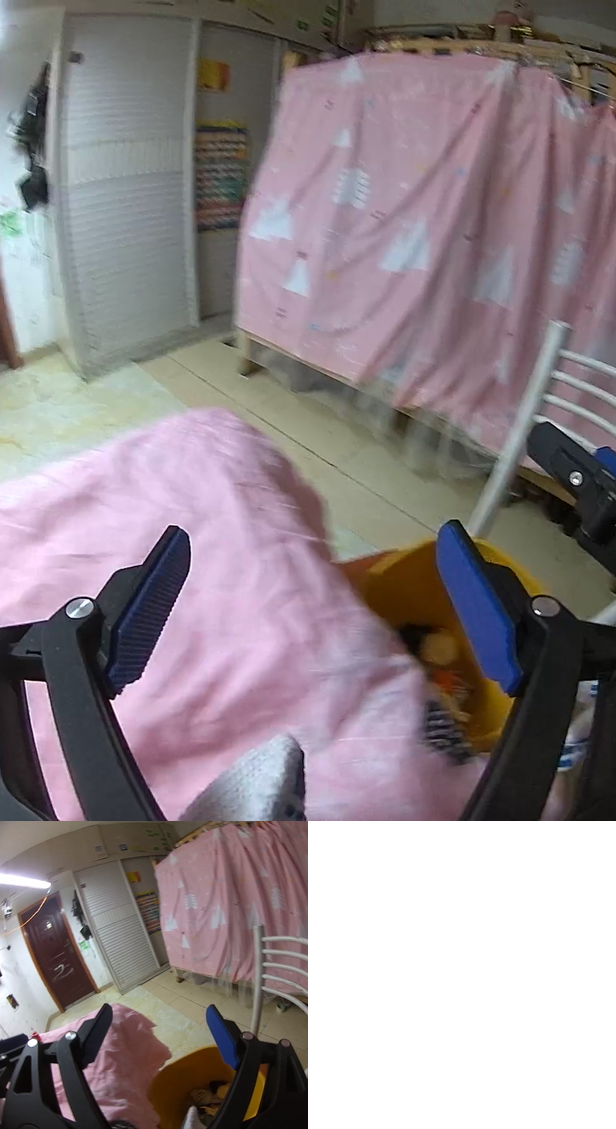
Measured from the camera, pixel (160, 974) is 2.4 m away.
Pixel (135, 909) appears at a camera distance of 2.0 m.
As the crow flies, pixel (146, 1036) to pixel (54, 869) is 2.3 m.
The straight-line distance between pixel (103, 1018) and pixel (131, 925) is 2.1 m.
Pixel (39, 1013) lies at roughly 1.8 m from the camera.
